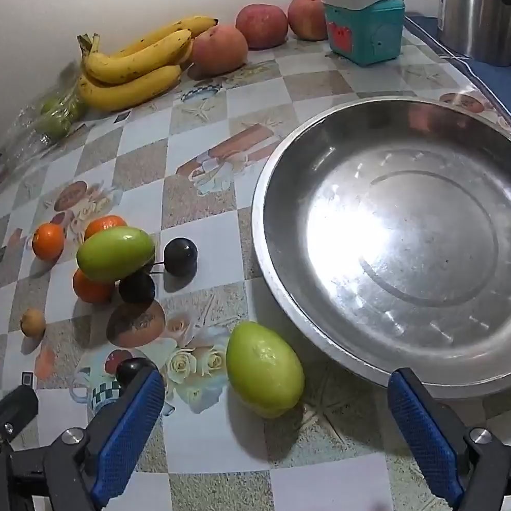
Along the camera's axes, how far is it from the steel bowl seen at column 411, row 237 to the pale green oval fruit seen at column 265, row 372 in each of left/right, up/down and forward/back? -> left by 10.0 cm, down by 7.7 cm, back by 4.9 cm
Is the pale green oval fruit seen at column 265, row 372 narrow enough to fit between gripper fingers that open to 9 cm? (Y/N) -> Y
